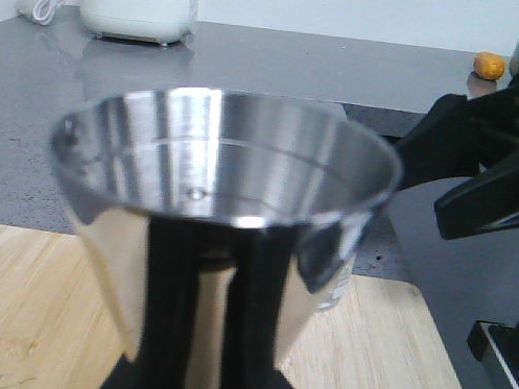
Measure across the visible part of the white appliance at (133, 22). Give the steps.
Real size ≈ 20.2 cm
Edge pixels: (84, 22), (192, 22)
Apparent size = 192 − 84 = 108 px
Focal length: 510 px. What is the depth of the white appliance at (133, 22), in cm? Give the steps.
Depth = focal length × real size ÷ apparent size = 510 × 20.2 ÷ 108 = 95.4 cm
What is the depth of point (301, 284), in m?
0.064
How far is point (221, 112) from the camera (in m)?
0.103
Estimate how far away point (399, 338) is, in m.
0.273
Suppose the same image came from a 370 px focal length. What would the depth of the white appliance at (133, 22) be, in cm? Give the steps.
Depth = focal length × real size ÷ apparent size = 370 × 20.2 ÷ 108 = 69.2 cm
